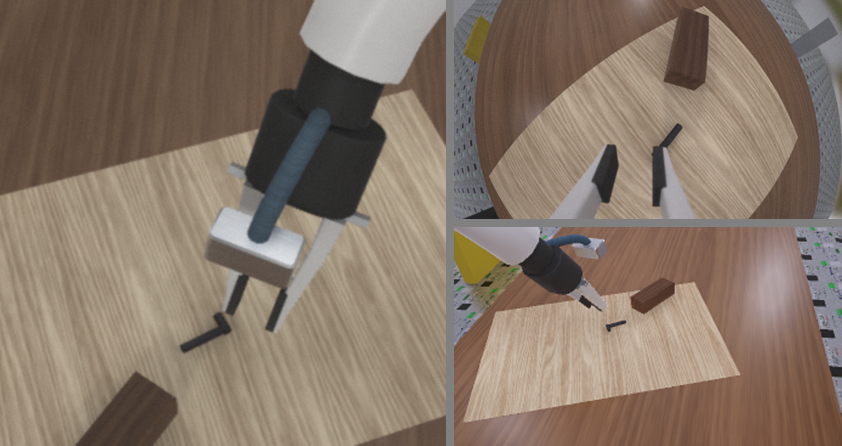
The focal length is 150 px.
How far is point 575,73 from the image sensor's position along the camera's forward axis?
14.6cm

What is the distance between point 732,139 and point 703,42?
0.113m

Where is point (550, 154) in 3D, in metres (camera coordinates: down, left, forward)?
(0.049, 0.106, 0.128)

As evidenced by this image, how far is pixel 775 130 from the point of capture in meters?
0.156

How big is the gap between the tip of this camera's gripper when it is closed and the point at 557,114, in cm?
10.3

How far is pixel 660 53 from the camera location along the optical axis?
6.21 inches

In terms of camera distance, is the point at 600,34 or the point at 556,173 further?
the point at 600,34

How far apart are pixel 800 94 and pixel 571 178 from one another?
409mm

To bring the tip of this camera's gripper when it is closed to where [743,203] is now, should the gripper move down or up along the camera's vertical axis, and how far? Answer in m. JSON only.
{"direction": "down", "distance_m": 0.091}

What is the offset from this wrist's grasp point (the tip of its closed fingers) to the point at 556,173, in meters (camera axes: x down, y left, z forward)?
(0.038, 0.090, 0.031)

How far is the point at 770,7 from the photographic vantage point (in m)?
1.271

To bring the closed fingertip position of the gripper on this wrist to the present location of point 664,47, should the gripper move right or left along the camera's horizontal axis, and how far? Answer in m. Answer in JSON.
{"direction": "right", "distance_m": 0.028}

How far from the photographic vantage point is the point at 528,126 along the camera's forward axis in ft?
0.426

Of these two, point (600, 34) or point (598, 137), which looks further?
point (600, 34)

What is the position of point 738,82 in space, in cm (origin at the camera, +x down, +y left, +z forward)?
(-3.5, -11.7, 16.2)

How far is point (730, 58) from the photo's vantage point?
0.167 metres

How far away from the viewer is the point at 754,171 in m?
0.143

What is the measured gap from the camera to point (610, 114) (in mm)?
141

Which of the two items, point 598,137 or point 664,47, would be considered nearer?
point 598,137

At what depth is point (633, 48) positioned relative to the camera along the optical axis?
156mm

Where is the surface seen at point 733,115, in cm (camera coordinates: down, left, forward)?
(0.8, -10.3, 15.3)

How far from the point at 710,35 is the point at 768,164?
0.663 ft

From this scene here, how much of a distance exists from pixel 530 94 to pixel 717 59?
0.239 metres

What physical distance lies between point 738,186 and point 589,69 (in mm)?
224

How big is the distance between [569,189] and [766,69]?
1.042ft
